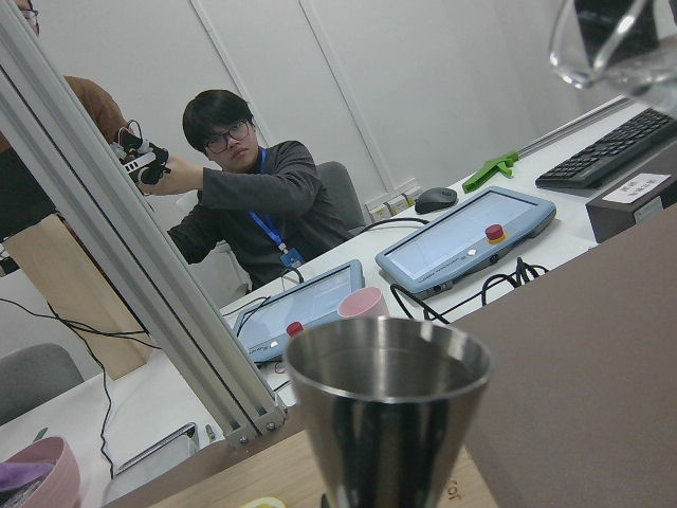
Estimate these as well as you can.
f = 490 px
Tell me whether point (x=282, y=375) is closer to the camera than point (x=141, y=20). Yep.
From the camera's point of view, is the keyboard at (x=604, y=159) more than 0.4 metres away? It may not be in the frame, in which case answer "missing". Yep.
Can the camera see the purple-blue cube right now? Nope.
